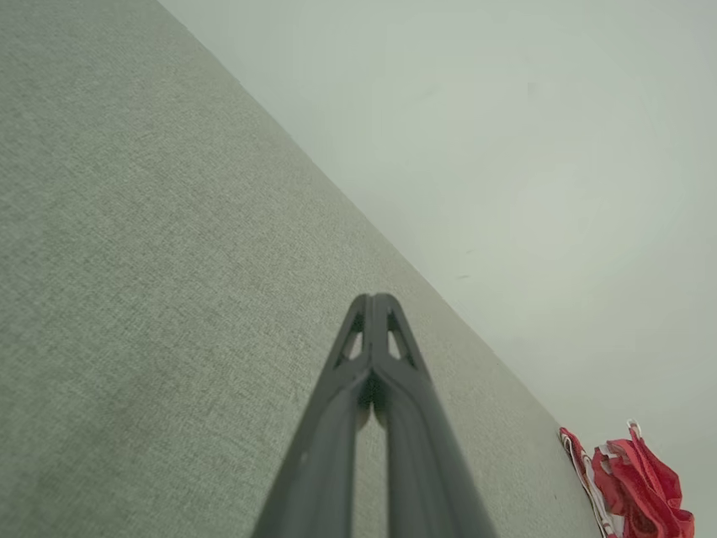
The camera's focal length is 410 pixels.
[INFO] the surface at 703,96 depth (from camera) (millimetres): 511
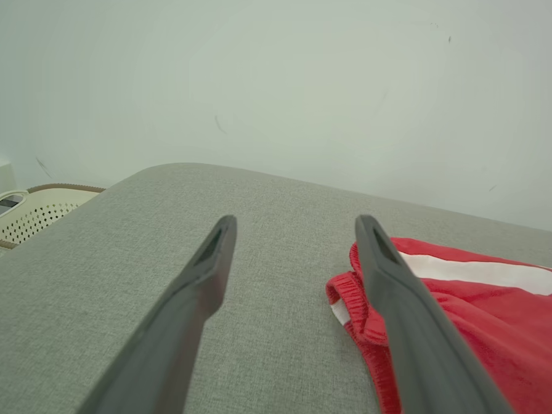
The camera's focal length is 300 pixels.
[INFO] the surface at 342,71 depth (from camera) (millimetres): 513
